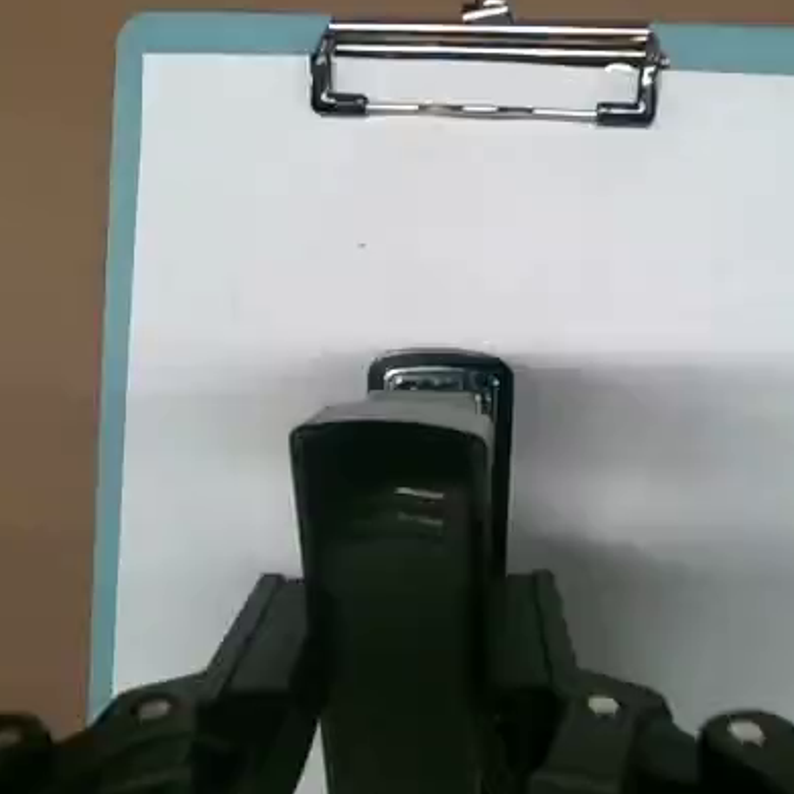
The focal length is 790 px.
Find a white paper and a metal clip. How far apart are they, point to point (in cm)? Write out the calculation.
White paper: pixel (669, 277), depth ≈ 21.5 cm
Metal clip: pixel (484, 33), depth ≈ 21.6 cm
Offset across the image ≈ 8.4 cm
Depth offset = 21.6 - 21.5 = 0.1 cm
Straight-line distance = √(offset across the image² + depth offset²) = √(8.4² + 0.1²) = 8.4 cm
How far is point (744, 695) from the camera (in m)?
0.218
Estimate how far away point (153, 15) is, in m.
0.231
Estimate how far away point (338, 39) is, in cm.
21.8
